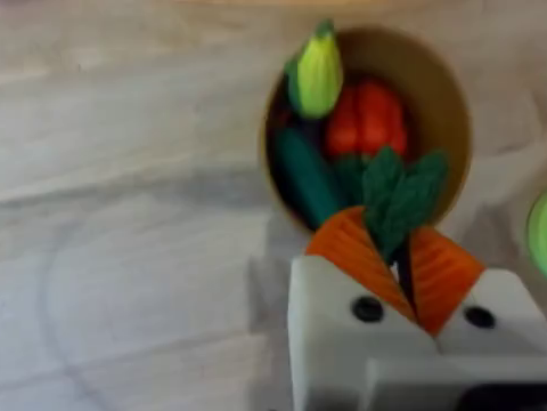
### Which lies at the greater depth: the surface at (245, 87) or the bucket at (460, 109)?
the surface at (245, 87)

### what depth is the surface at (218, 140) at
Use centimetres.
about 36 cm

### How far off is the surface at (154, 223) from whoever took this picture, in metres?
about 0.35 m

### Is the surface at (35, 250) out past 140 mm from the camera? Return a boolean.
true

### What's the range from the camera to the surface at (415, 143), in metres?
about 0.32 m

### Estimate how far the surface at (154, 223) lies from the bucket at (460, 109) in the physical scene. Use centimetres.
about 25 cm

